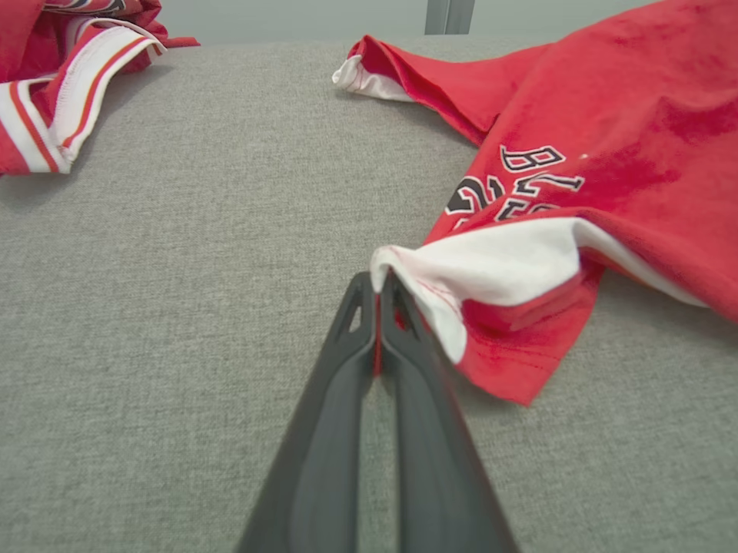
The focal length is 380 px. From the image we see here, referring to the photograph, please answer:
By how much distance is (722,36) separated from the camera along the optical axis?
154 mm

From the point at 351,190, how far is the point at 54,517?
0.16m

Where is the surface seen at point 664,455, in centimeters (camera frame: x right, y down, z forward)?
(9.2, 5.6, 11.6)

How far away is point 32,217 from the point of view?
0.17 meters

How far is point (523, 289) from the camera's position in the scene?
107 millimetres

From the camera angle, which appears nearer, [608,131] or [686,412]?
[686,412]

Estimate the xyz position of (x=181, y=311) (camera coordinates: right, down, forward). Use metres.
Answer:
(-0.071, 0.013, 0.143)

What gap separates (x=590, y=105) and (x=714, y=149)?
5.2 centimetres

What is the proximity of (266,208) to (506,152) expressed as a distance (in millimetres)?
108

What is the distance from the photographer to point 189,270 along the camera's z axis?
0.15 m

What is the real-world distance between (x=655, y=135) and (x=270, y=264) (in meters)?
0.16

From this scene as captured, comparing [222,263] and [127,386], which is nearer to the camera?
[127,386]

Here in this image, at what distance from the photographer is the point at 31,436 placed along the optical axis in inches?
4.66

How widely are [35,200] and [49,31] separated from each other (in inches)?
4.73

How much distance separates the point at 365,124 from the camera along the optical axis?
212 millimetres

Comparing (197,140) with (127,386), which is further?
(197,140)

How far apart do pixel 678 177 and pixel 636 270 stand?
2.19 inches

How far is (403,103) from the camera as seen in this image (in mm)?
226

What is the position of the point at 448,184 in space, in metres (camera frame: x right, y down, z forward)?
(0.039, -0.045, 0.181)

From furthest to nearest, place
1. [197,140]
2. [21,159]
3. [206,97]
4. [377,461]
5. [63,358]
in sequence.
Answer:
[206,97] > [197,140] > [21,159] > [63,358] > [377,461]

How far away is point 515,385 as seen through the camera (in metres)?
0.12

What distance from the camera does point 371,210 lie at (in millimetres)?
171

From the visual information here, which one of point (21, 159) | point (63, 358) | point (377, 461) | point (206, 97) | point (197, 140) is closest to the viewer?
point (377, 461)
